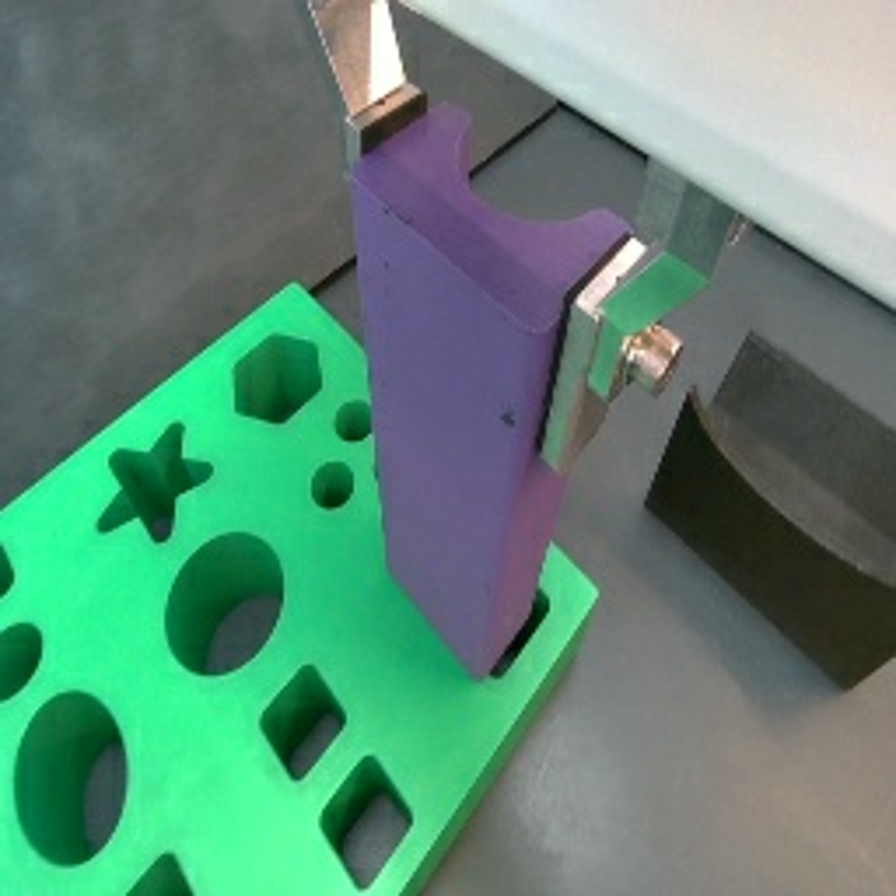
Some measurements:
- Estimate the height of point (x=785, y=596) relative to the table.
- 2.1 cm
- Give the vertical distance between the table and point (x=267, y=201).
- 4.4 cm
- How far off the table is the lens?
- 26.9 cm
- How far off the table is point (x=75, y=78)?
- 11.7 cm
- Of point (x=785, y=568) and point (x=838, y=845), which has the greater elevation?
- point (x=785, y=568)
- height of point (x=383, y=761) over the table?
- 4.8 cm
